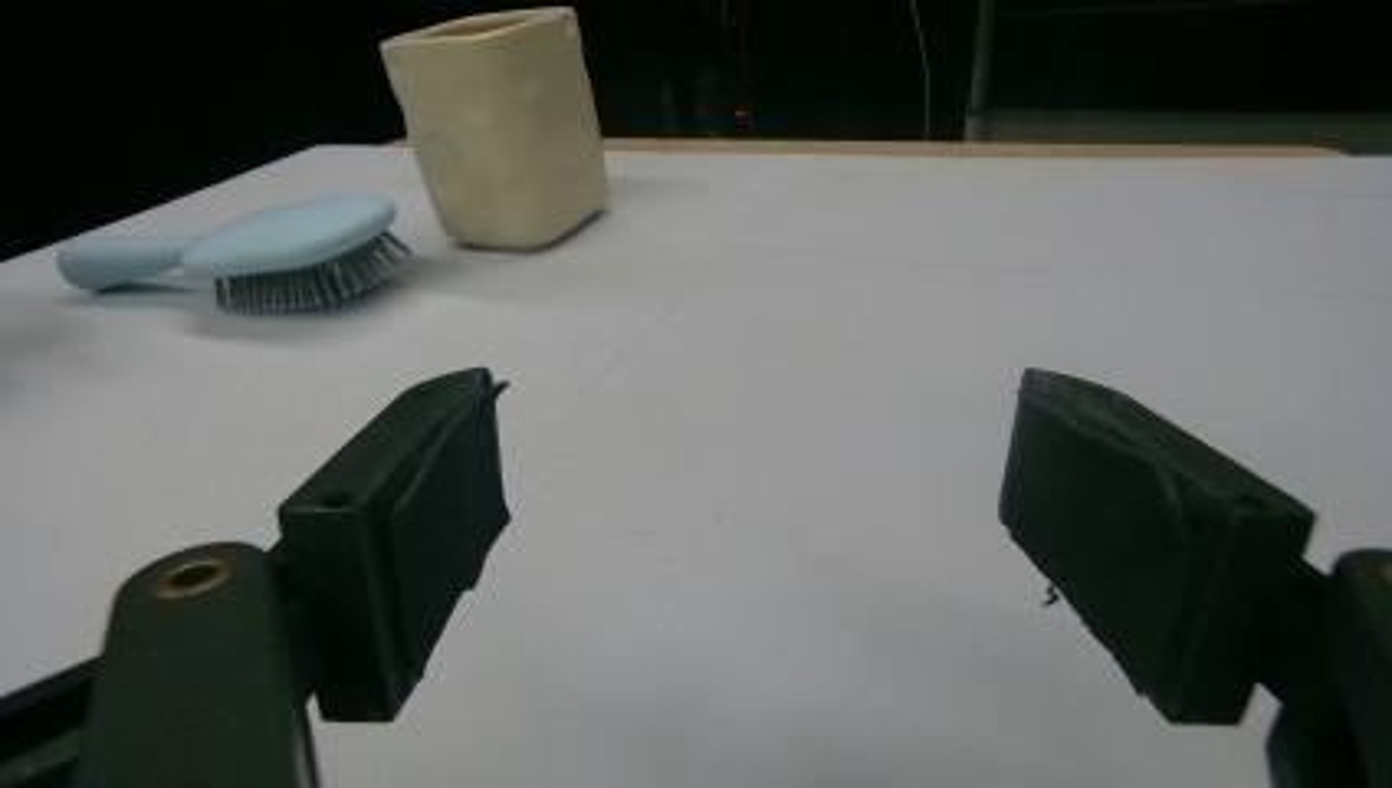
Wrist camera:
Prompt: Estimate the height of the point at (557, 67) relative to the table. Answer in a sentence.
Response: Measured up from the table, the point at (557, 67) is at 0.086 m.

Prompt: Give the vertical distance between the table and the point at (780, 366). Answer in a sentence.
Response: The point at (780, 366) is 0.000 m above the table.

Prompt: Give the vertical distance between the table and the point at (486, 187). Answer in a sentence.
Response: Relative to the table, the height of the point at (486, 187) is 0.038 m.

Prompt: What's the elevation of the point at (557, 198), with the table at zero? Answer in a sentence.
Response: Measured up from the table, the point at (557, 198) is at 0.026 m.

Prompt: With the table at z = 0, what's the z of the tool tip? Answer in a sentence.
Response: To bring its tips level with the table, the hand must descend 0.072 m.

